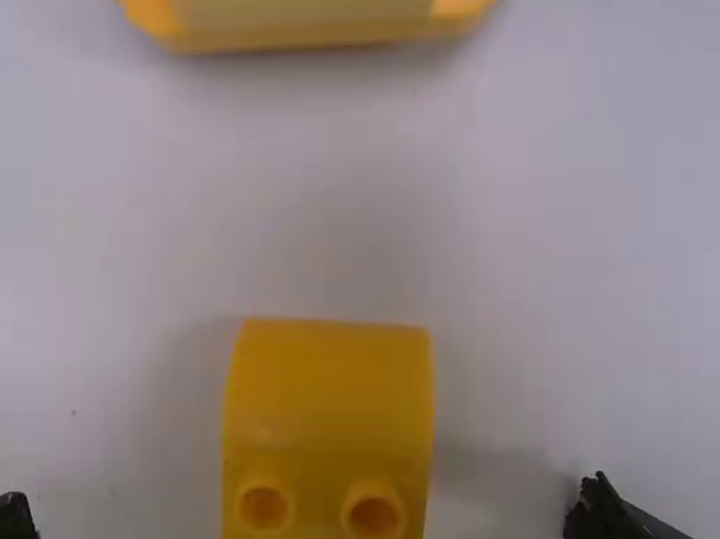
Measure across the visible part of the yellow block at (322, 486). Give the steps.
Actual span ≈ 3.0 cm
Edges: (222, 486), (428, 486)
Span in the image = 428 - 222 = 206 px
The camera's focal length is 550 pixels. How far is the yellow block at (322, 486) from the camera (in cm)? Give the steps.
Depth = focal length × actual span / span in the image = 550 × 3.0 / 206 = 8.0 cm
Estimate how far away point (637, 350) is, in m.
0.093
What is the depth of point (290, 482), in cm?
8.0
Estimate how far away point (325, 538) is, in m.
0.081
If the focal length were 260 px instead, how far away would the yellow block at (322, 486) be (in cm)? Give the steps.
Depth = focal length × actual span / span in the image = 260 × 3.0 / 206 = 3.8 cm
